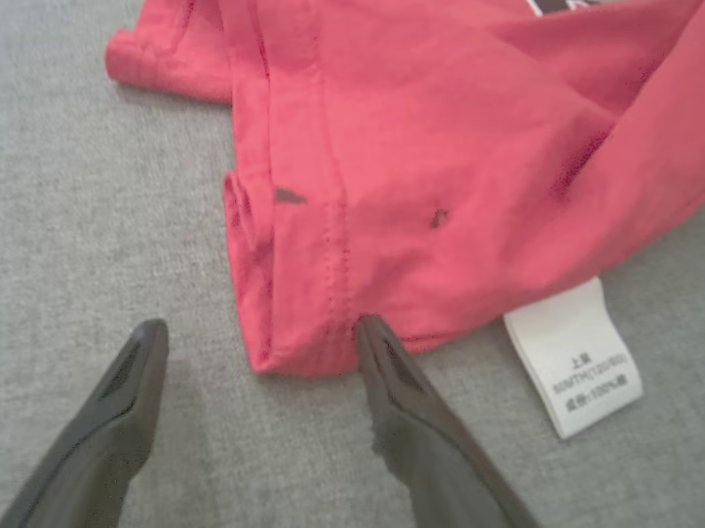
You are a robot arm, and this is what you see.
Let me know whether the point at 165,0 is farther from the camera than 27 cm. no
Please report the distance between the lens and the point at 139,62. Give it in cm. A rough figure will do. 14
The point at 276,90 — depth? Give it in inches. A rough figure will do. 6
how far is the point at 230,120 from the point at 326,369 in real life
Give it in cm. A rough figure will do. 9
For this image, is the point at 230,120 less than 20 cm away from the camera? yes
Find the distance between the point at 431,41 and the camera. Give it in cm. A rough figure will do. 14
